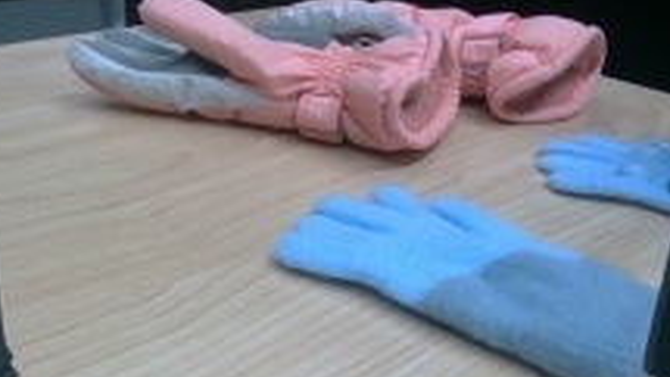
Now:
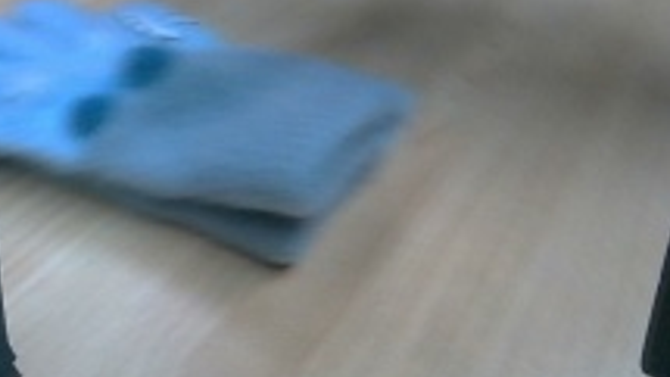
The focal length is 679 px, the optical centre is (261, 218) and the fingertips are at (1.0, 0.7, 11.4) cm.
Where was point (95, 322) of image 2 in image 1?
out of view
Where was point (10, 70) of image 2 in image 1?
[377, 224]
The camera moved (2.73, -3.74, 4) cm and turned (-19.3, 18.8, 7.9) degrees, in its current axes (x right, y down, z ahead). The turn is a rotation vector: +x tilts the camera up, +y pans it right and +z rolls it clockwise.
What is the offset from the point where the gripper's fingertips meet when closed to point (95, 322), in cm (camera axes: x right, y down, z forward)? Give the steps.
In image 1: out of view, so can't triangulate
Depth by eye ≈ 15.6 cm
Right of the camera = (x - centre x) · depth / focal length = (95 - 261) · 15.6 / 679 = -3.8 cm
Down from the camera = (y - centre y) · depth / focal length = (322 - 218) · 15.6 / 679 = 2.4 cm
Offset = (right, down, depth) - fingertips = (-3.8, 2.4, 15.6) - (1.0, 0.7, 11.4) = (-4.8, 1.7, 4.2) cm
Between the fingers? no
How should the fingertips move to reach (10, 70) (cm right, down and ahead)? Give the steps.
In image 1: (377, 224)
Lens distortion: small
Without the rotation = (377, 224) rotated by (19.3, -18.8, -7.9) degrees = (134, -16)
Shift in x = 134 - 10 = 124 px
Pixels from centre = 134 - 261 = -127 px
Depth = (focal length · move right - pixels from centre · move ahead) / shift = (679 · 2.73 - (-127) · 4) / 124 = (1853.67 - (-508)) / 124 = 2361.67 / 124 = 19.0 cm
Right of the camera = (x - centre x) · depth / focal length = (10 - 261) · 19.0 / 679 = -7.0 cm
Down from the camera = (y - centre y) · depth / focal length = (70 - 218) · 19.0 / 679 = -4.1 cm
Offset = (right, down, depth) - fingertips = (-7.0, -4.1, 19.0) - (1.0, 0.7, 11.4) = (-8.0, -4.8, 7.6) cm
Between the fingers? no
